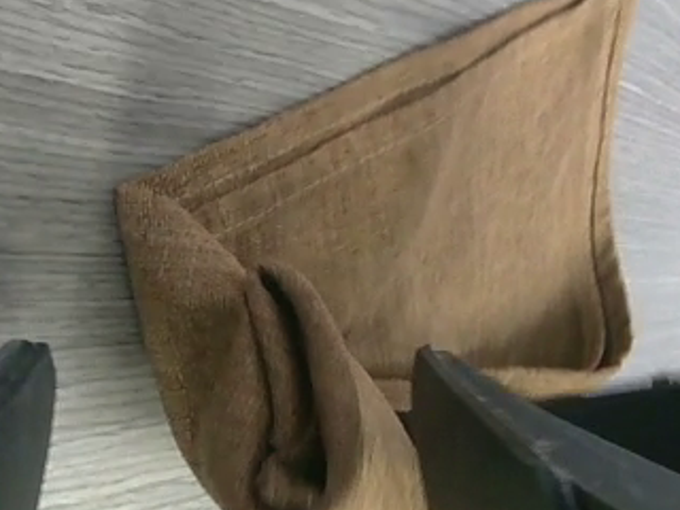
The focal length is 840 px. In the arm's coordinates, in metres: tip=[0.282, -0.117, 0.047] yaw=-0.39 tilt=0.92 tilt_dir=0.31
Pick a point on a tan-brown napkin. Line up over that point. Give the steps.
Tan-brown napkin: at (415, 209)
Going straight down, the gripper lands at: (108, 307)
Offset right in the image ≈ 0.102 m
Offset up in the image ≈ 0.003 m
Image right, in the arm's axes = (cos(yaw), sin(yaw)) = (cos(-0.39), sin(-0.39)) = (0.925, -0.380)
Image up, in the arm's axes = (-sin(yaw), cos(yaw)) = (0.380, 0.925)
Move = offset right · image right + offset up · image up = 0.102 · (0.925, -0.380) + 0.003 · (0.380, 0.925) = (0.095, -0.036) m
New position = tip + move = (0.282, -0.117) + (0.095, -0.036) = (0.377, -0.153) m
Length of the move = √(0.095² + (-0.036)²) = 0.102 m
Already lined up (within 0.02 m)? 0.102 ≥ 0.02, so no
